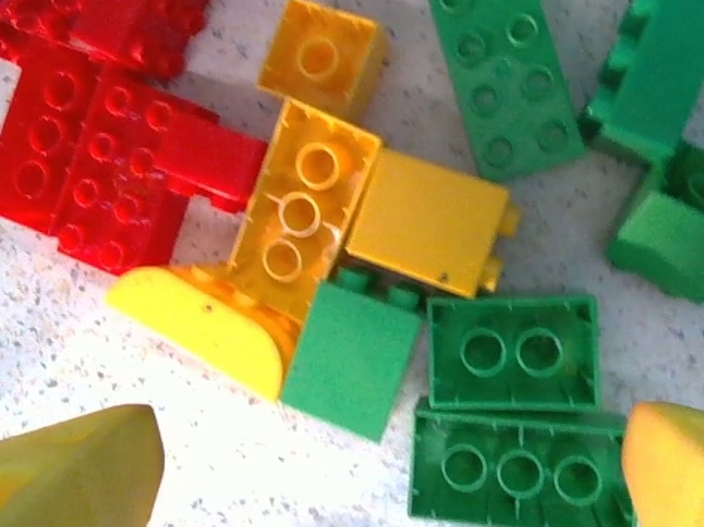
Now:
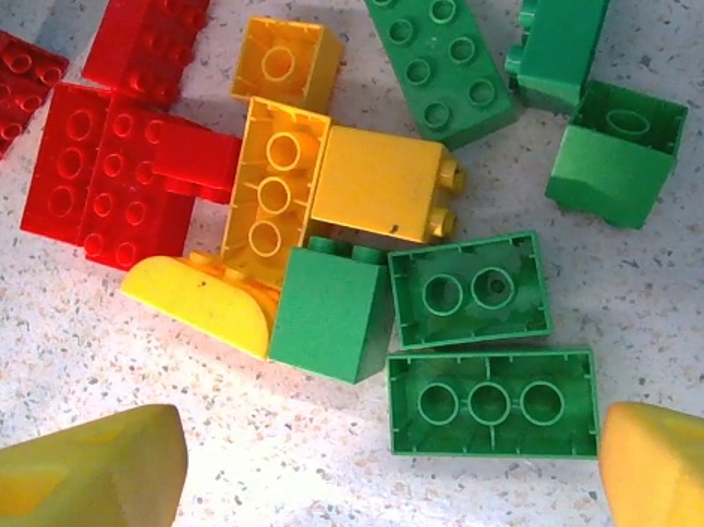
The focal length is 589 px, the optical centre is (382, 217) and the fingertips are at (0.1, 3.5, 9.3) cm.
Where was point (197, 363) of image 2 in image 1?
[180, 379]
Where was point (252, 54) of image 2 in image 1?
[287, 42]
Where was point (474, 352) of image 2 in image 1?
[511, 419]
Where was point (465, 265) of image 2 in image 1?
[512, 324]
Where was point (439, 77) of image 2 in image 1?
[507, 106]
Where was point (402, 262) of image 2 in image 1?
[442, 311]
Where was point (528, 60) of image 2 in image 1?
[619, 110]
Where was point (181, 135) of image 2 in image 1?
[195, 129]
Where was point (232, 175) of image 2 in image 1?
[252, 184]
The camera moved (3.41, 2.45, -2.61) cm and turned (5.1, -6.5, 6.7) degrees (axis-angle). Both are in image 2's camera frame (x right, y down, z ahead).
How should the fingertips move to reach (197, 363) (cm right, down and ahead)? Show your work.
Match in image 1: (180, 379)
Lens distortion: small
With the camera's turn undone = (180, 379) rotated by (-5.1, 6.5, -6.7) degrees = (270, 450)
Disparity in y = 450 - 363 = 87 px
Pixels from centre = 450 - 217 = 233 px
Depth = (focal length · move down - pixels from centre · move ahead) / disparity = (589 · 2.45 - 233 · (-2.61)) / 87 = (1443.05 - (-608.13)) / 87 = 2051.18 / 87 = 23.6 cm
Right of the camera = (x - centre x) · depth / focal length = (197 - 382) · 23.6 / 589 = -7.4 cm
Down from the camera = (y - centre y) · depth / focal length = (363 - 217) · 23.6 / 589 = 5.8 cm
From the fingertips = (right, down, depth) - fingertips = (-7.4, 5.8, 23.6) - (0.1, 3.5, 9.3) = (-7.5, 2.3, 14.3) cm
Would the fingertips close on that exact spot? no
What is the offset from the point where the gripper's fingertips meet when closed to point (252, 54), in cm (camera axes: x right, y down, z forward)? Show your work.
Match in image 1: (287, 42)
Lens distortion: small
With the camera's turn undone = (287, 42) rotated by (-5.1, 6.5, -6.7) degrees = (340, 107)
Disparity in x = 340 - 252 = 88 px
Pixels from centre = 340 - 382 = -42 px
Depth = (focal length · move right - pixels from centre · move ahead) / disparity = (589 · 3.41 - (-42) · (-2.61)) / 88 = (2008.49 - 109.62) / 88 = 1898.87 / 88 = 21.6 cm
Right of the camera = (x - centre x) · depth / focal length = (252 - 382) · 21.6 / 589 = -4.8 cm
Down from the camera = (y - centre y) · depth / focal length = (54 - 217) · 21.6 / 589 = -6.0 cm
From the fingertips = (right, down, depth) - fingertips = (-4.8, -6.0, 21.6) - (0.1, 3.5, 9.3) = (-4.9, -9.5, 12.3) cm
Would the fingertips close on that exact spot? no
